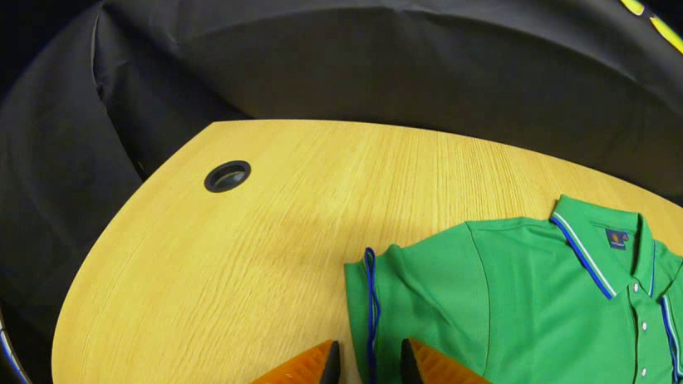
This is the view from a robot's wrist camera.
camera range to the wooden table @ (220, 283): 0.17 m.
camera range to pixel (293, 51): 0.28 m.
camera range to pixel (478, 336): 0.12 m.
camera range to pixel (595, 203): 0.20 m.
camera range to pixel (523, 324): 0.12 m.
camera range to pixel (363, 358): 0.12 m.
